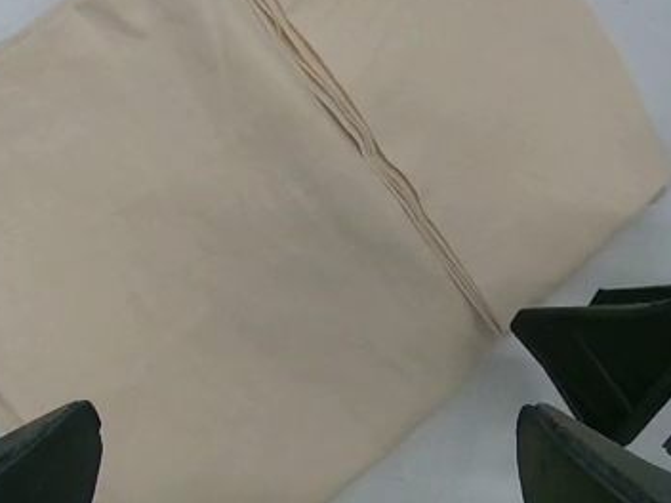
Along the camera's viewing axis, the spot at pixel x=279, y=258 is 42.9 centimeters out.
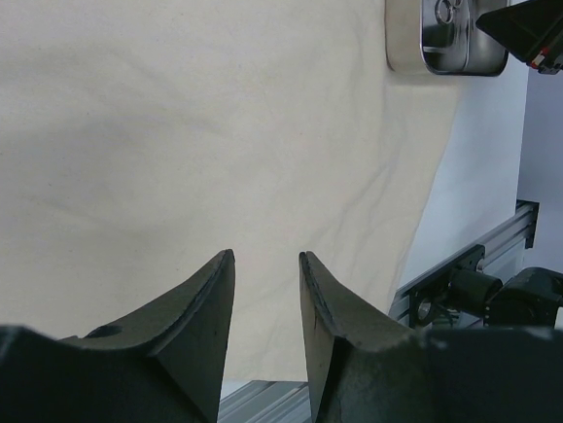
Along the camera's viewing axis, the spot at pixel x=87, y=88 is 22.2 centimeters out.
